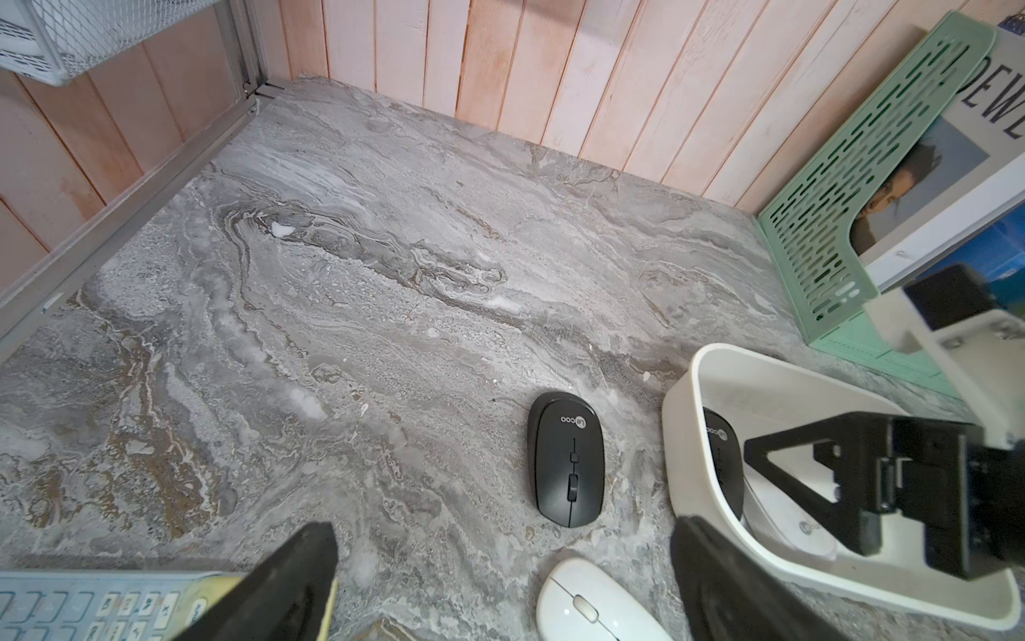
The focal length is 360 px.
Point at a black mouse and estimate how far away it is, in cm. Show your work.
Location: (564, 428)
Opposite edges: (529, 460), (604, 458)
Apparent size = √((604 − 529)² + (460 − 458)²) = 75 px
Real size ≈ 5.7 cm
Depth = focal length × real size / apparent size = 360 × 5.7 / 75 = 27.4 cm
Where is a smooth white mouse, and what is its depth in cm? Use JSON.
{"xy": [585, 608], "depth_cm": 23.3}
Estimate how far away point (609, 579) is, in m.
0.241
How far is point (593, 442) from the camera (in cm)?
27.3
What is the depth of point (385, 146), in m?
0.460
